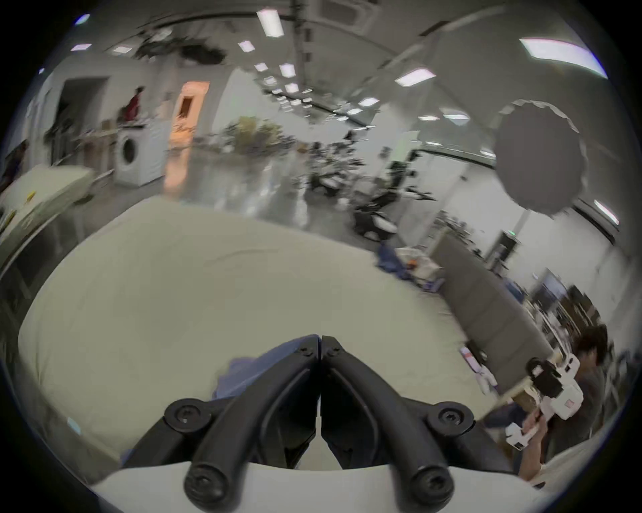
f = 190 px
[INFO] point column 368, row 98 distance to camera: 539.8 cm
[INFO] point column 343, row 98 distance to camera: 550.8 cm
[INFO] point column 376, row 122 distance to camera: 491.3 cm
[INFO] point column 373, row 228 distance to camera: 275.1 cm
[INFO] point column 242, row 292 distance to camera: 59.2 cm
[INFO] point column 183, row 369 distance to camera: 31.6 cm
